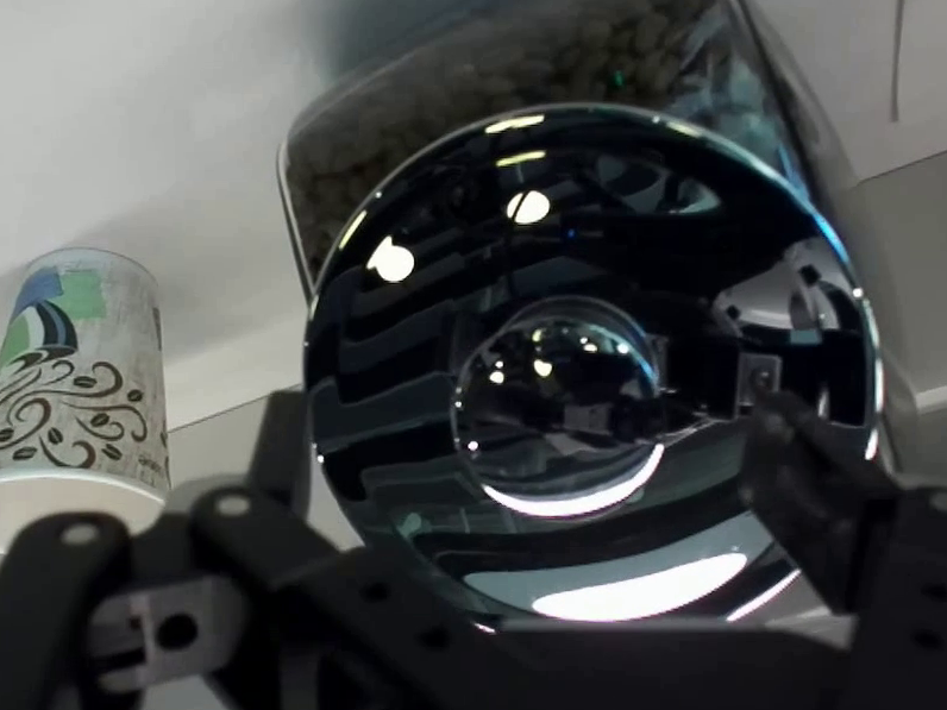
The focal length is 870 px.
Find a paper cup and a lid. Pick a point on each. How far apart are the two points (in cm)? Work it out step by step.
Paper cup: pixel (67, 446), depth: about 31.9 cm
Lid: pixel (585, 280), depth: about 19.0 cm
Difference in the image plane: about 16.5 cm
Depth difference = 31.9 - 19.0 = 12.9 cm
Straight-line distance = sqrt(difference in the image plane^2 + depth difference^2) = sqrt(16.5^2 + 12.9^2) = 20.9 cm
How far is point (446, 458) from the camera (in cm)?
20.5
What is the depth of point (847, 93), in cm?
33.4
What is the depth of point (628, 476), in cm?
19.3
